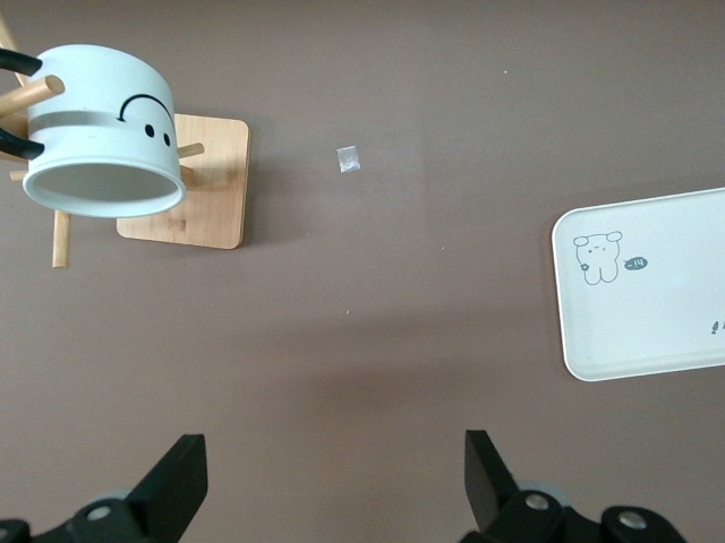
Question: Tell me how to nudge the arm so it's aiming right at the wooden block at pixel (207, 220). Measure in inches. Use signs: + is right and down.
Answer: (-7.4, -3.9)

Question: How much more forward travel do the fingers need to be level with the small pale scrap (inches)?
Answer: 15.5

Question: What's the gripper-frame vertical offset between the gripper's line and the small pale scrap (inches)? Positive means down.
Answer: -6.8

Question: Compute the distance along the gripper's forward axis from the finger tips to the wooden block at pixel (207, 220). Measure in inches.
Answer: 15.4

